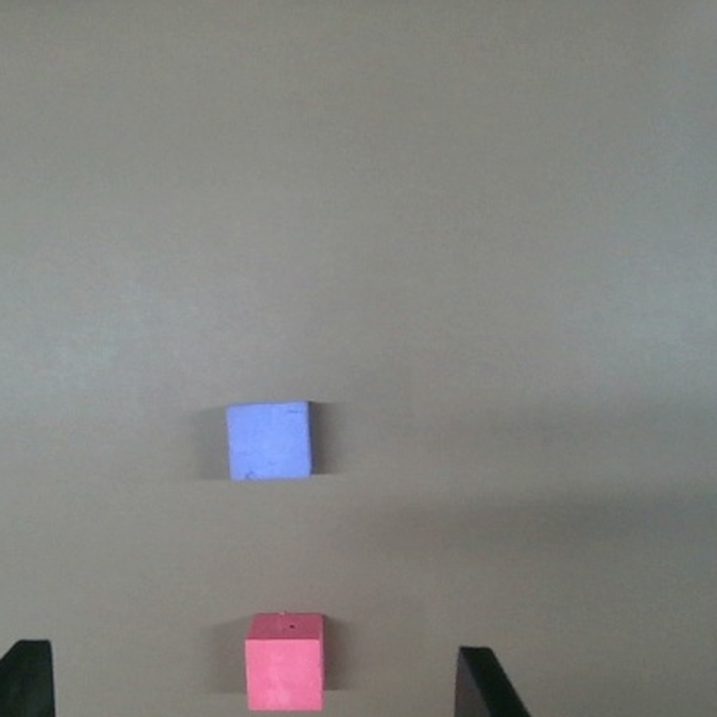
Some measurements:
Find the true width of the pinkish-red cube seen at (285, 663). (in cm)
6.2 cm
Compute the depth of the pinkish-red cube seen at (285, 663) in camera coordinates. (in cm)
54.2 cm
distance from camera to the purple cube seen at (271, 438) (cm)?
52.7 cm
